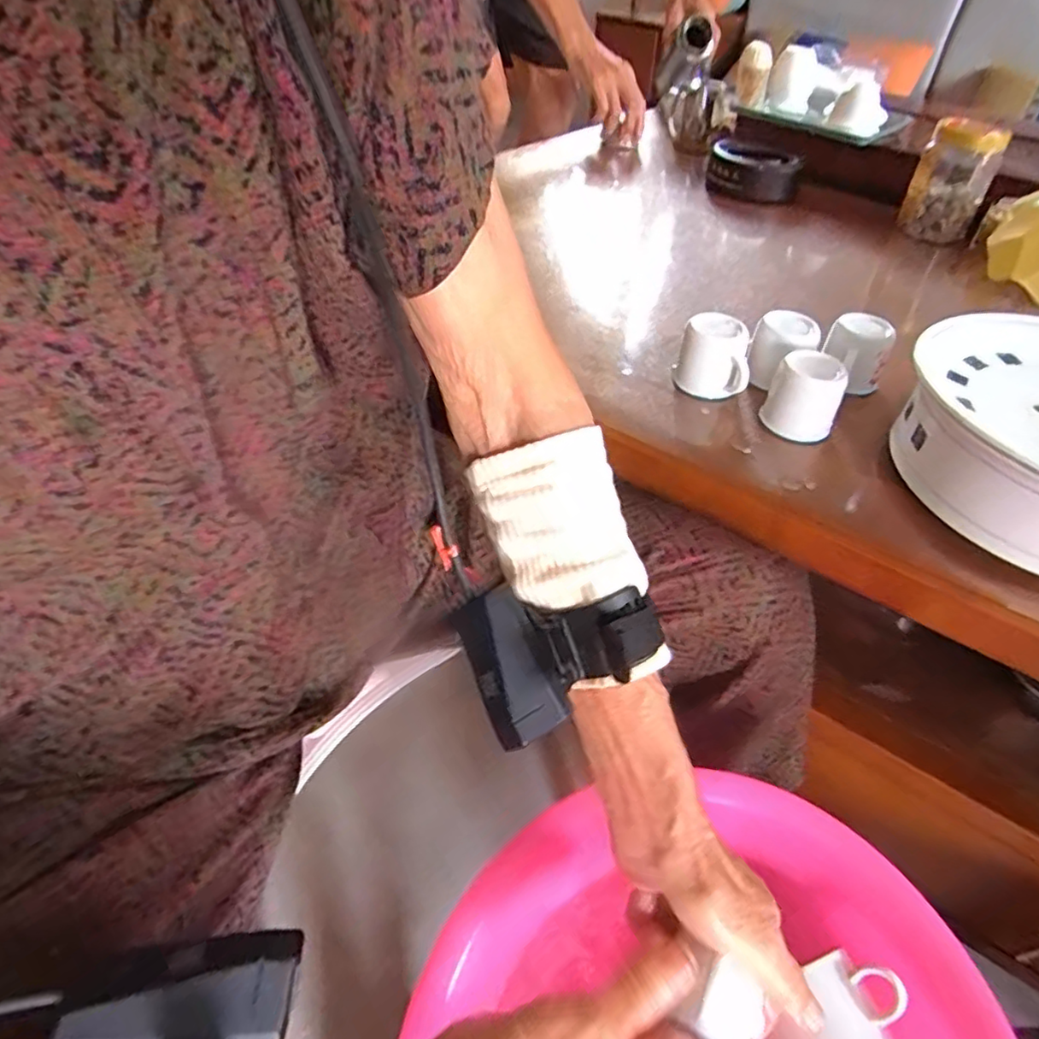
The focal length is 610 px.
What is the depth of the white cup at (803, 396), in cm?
46.0
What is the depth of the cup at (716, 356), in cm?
49.1
